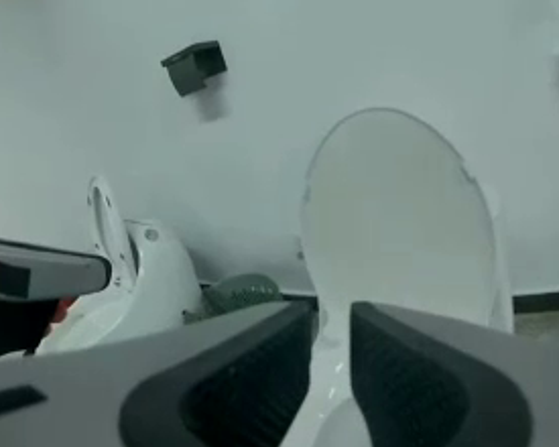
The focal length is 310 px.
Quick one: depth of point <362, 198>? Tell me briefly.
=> Approximately 0.537 metres.
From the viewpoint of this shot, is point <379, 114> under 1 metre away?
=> yes
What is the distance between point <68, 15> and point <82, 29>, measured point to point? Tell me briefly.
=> Around 0.161 metres, point to point.
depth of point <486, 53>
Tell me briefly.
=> Approximately 0.535 metres.
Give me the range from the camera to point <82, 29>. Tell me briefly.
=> Maybe 1.163 metres.
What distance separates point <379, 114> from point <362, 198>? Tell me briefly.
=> Close to 0.153 metres.
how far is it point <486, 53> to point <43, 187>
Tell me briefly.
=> ~1.976 metres
